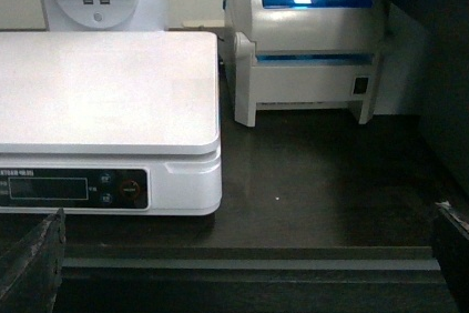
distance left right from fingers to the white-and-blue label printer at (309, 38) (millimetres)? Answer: 108 right
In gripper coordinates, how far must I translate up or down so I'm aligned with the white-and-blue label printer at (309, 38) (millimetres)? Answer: 99 down
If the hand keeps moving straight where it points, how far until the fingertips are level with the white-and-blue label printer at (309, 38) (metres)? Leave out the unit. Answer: 0.416
